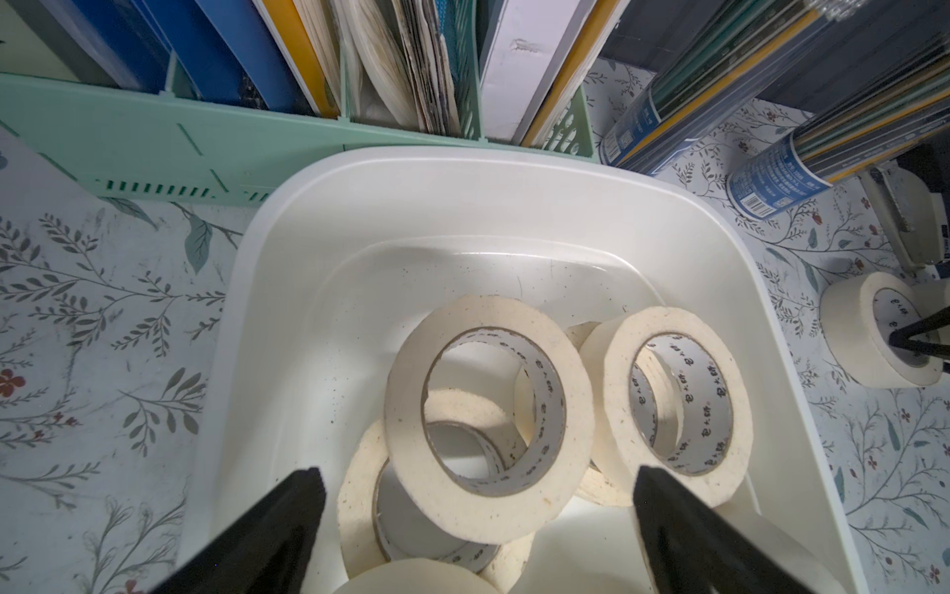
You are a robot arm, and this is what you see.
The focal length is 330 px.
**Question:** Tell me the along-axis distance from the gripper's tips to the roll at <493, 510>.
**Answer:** 3.7 centimetres

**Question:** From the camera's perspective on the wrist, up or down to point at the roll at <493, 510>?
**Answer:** down

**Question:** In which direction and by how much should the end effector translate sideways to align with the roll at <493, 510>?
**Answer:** right 0.9 centimetres

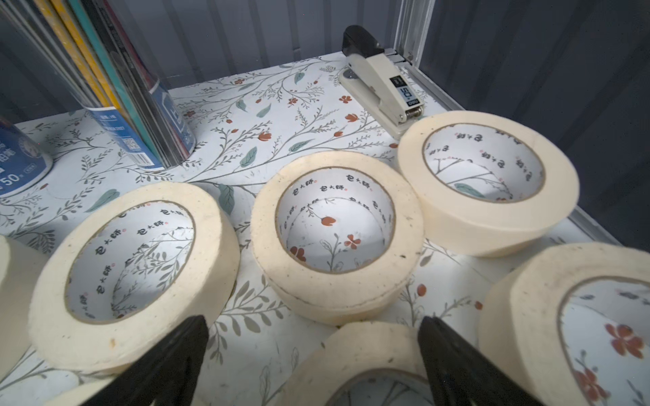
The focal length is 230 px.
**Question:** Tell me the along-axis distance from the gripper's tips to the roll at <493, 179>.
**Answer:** 13.2 centimetres

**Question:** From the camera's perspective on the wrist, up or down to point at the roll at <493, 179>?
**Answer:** up

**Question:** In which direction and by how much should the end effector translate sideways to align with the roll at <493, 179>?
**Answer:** right 16.1 centimetres

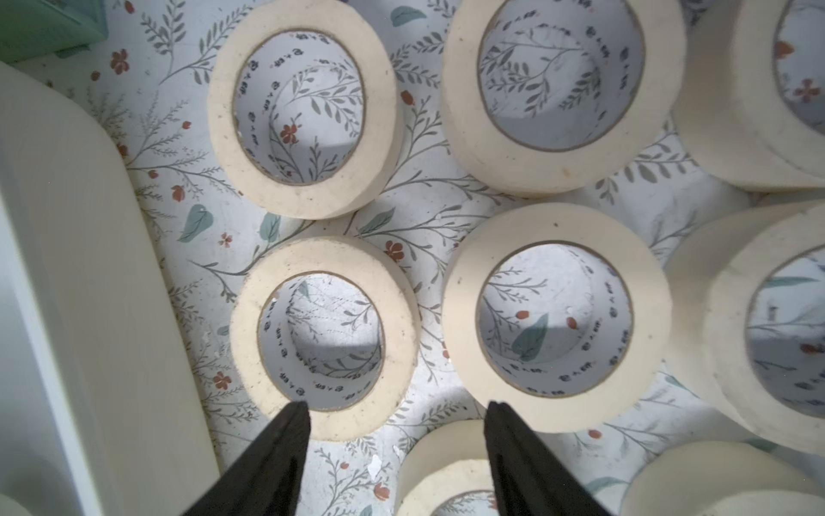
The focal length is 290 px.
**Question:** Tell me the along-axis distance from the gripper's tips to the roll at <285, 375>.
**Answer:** 7.4 centimetres

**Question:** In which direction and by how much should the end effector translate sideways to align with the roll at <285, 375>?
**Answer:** left 7.7 centimetres

